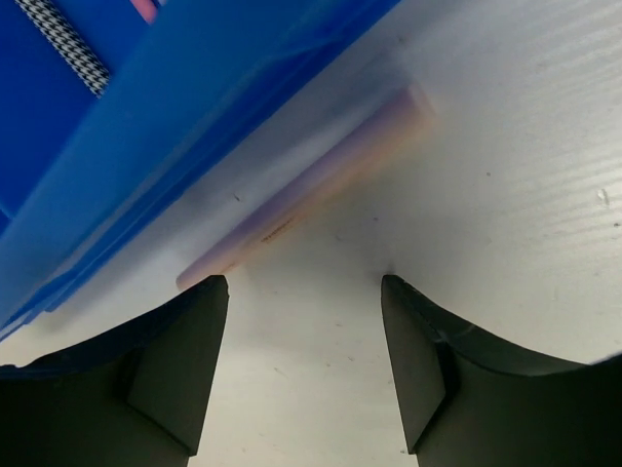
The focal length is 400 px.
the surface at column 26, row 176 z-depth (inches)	4.4
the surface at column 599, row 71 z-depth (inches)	3.8
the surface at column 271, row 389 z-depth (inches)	8.3
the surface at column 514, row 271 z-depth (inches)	5.0
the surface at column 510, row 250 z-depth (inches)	4.9
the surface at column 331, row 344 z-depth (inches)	7.0
